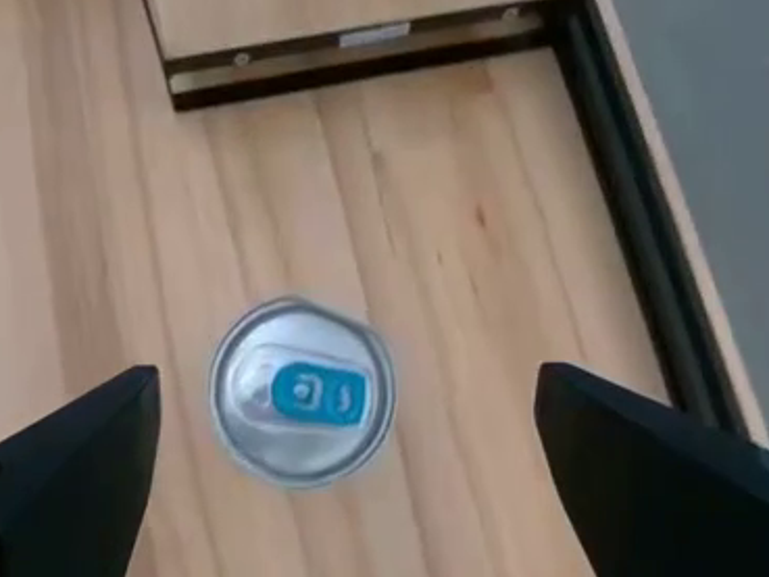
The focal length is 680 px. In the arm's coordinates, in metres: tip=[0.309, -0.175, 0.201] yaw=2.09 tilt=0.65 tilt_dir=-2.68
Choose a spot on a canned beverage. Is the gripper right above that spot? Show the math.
Canned beverage: at (301, 371)
Spot straight below the gripper: (321, 421)
Error right in the image ≈ -0.005 m
Error up in the image ≈ 0.013 m
Image right, in the arm's axes = (cos(yaw), sin(yaw)) = (cos(2.09), sin(2.09)) = (-0.496, 0.868)
Image up, in the arm's axes = (-sin(yaw), cos(yaw)) = (-0.868, -0.496)
Move = error right × image right + error up × image up = -0.005 × (-0.496, 0.868) + 0.013 × (-0.868, -0.496) = (-0.009, -0.011) m
Goal = tip + move = (0.309, -0.175) + (-0.009, -0.011) = (0.300, -0.186) m
Length of the move = √((-0.009)² + (-0.011)²) = 0.014 m
Lined up (within 0.02 m)? 0.014 < 0.02, so yes
